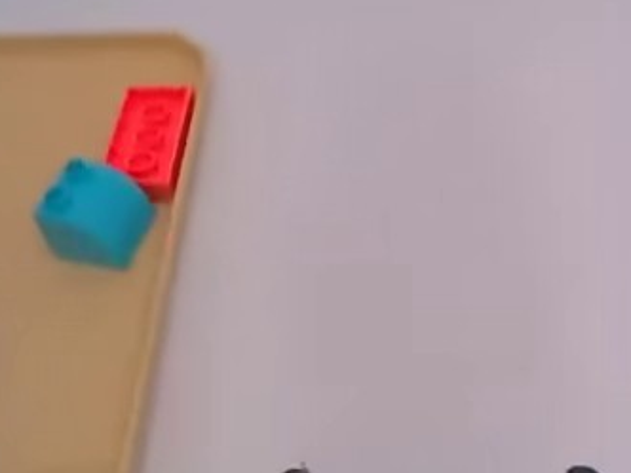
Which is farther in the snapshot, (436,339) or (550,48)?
(550,48)

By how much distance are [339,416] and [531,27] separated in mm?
247

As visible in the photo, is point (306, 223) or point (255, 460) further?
point (306, 223)

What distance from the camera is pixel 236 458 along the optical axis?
0.27m

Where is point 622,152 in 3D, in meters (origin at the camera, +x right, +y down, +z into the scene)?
(0.145, -0.040, 0.336)

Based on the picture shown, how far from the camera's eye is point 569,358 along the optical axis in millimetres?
275

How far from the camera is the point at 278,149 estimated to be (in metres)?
0.36

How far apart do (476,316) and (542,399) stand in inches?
1.70

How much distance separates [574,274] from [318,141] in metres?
0.14

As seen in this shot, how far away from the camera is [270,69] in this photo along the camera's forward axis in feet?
1.30

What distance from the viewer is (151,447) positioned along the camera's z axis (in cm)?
27.5

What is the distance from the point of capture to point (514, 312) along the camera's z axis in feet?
0.95

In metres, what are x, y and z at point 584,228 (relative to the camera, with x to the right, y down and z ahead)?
(0.117, -0.003, 0.311)

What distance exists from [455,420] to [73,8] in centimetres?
32.5

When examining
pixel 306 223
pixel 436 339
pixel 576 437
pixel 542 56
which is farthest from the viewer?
pixel 542 56

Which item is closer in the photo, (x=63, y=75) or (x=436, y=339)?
(x=436, y=339)

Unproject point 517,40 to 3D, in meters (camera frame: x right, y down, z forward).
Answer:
(0.110, -0.107, 0.393)

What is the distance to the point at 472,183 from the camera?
0.33 metres

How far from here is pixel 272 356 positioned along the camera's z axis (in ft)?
0.96

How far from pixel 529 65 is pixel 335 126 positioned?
4.31 inches

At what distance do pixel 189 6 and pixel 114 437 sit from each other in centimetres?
25.7

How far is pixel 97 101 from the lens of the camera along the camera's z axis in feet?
1.29

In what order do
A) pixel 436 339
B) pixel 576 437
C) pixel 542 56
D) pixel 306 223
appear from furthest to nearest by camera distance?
pixel 542 56
pixel 306 223
pixel 436 339
pixel 576 437
